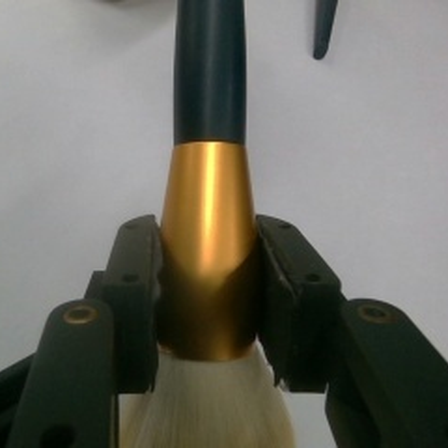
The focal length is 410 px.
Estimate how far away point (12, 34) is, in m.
0.225
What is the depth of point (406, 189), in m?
0.243
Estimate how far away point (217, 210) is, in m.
0.076
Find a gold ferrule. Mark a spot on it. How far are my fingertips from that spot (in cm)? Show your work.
Where the fingertips would meet: pixel (201, 251), depth ≈ 11.4 cm
Gold ferrule: pixel (206, 318), depth ≈ 7.6 cm
Ahead = object depth − fingertip depth = 7.6 − 11.4 = -3.8 cm
Right of the fingertips ≈ -0.2 cm
Down from the fingertips ≈ 1.0 cm
Distance = √(ahead² + right² + down²) = √((-3.8)² + (-0.2)² + 1.0²) = 3.9 cm
